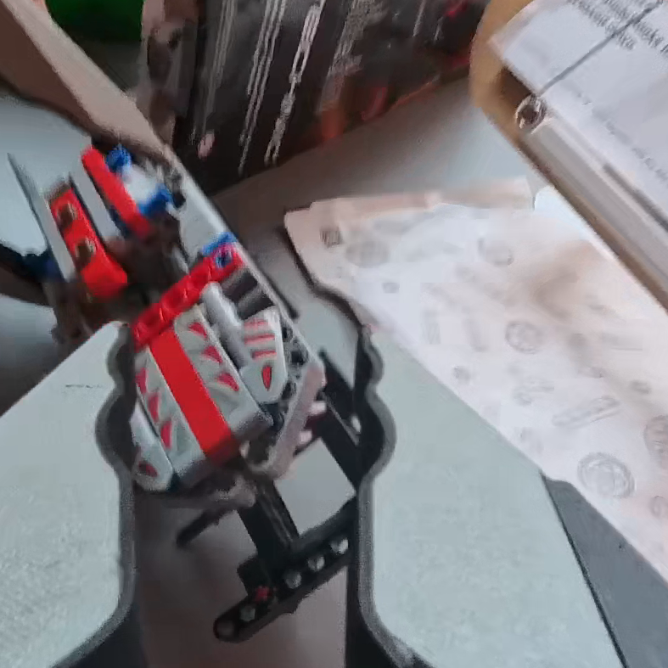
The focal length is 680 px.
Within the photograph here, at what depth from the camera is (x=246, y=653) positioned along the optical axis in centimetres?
20.0

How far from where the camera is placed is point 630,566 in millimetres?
83

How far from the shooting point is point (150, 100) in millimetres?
281

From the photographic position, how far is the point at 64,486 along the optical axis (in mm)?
85

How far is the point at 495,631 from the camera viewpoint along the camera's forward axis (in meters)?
0.072

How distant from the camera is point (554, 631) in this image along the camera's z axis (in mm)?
73

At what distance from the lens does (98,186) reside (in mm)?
189
